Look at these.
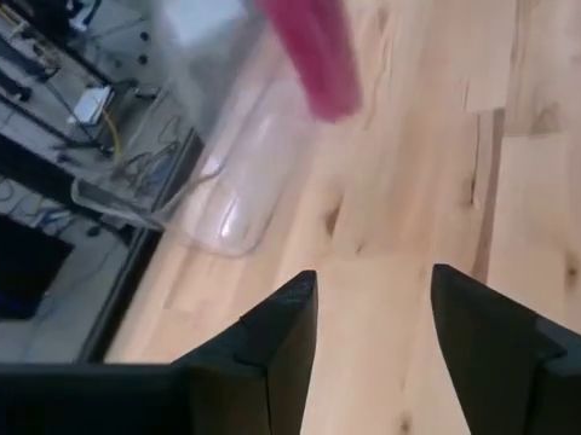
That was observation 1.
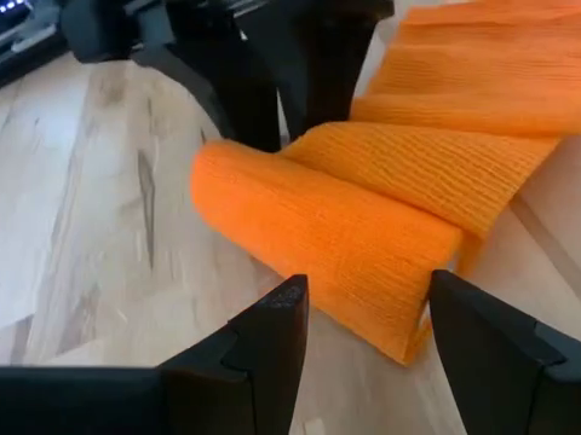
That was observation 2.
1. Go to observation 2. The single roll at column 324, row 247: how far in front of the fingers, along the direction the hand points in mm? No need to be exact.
Looks like 17 millimetres.
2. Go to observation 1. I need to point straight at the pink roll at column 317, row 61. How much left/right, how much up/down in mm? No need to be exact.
Needs 24 millimetres to the left and 67 millimetres up to point at the pink roll at column 317, row 61.
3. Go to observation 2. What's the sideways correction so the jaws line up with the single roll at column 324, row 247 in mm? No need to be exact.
Looks like 14 millimetres to the left.
